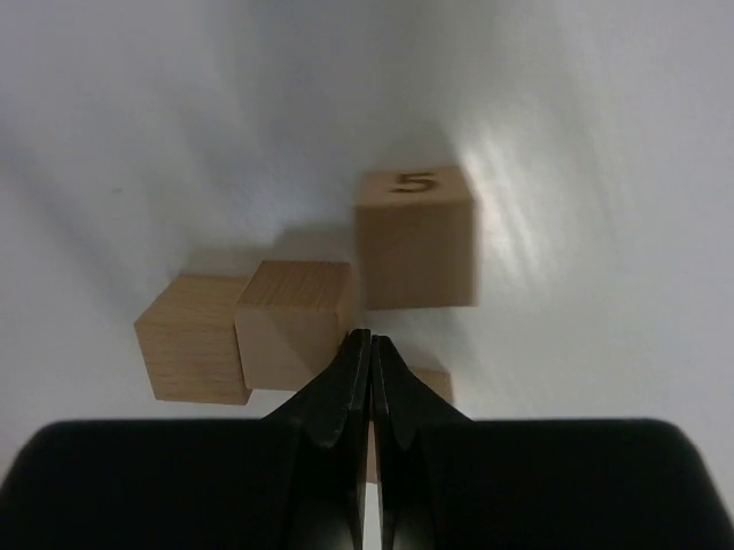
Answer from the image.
In camera coordinates, the spot at pixel x=631, y=146 has a depth of 12.4 centimetres.
The camera depth at the spot at pixel x=424, y=371 is 16.4 centimetres.
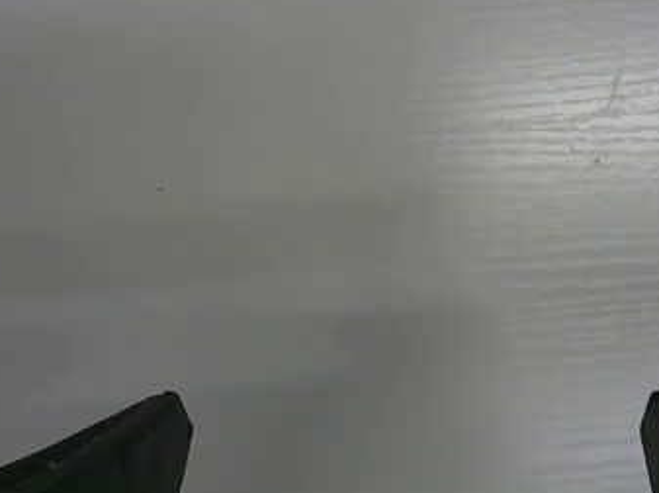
In camera coordinates, the spot at pixel x=597, y=208 has a depth of 21.1 centimetres.
The camera depth at the spot at pixel x=190, y=423 is 20.5 centimetres.
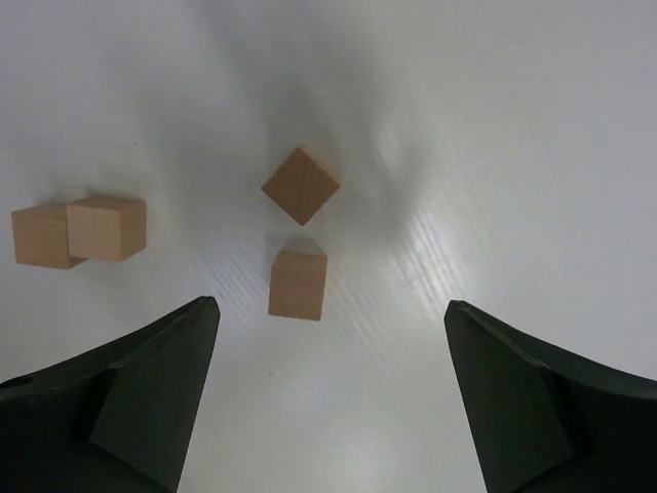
In camera coordinates, the spot at pixel x=243, y=28 has a depth of 21.3 centimetres.
The camera depth at the spot at pixel x=271, y=450 is 28.7 centimetres.
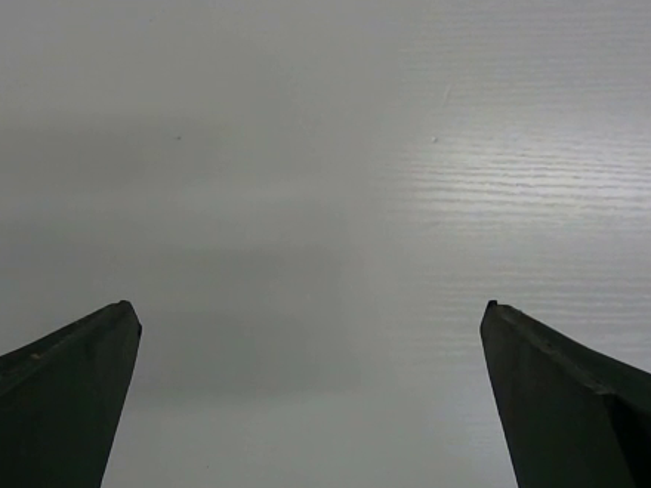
In camera coordinates, the spot at pixel x=354, y=82 has a depth of 26.6 centimetres.
The camera depth at the spot at pixel x=432, y=6 is 26.3 centimetres.
